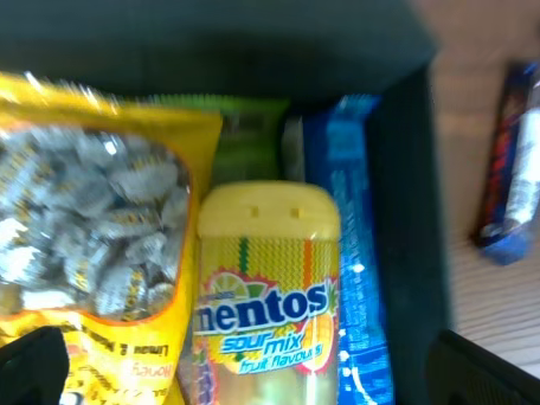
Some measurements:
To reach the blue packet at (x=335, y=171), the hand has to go right.
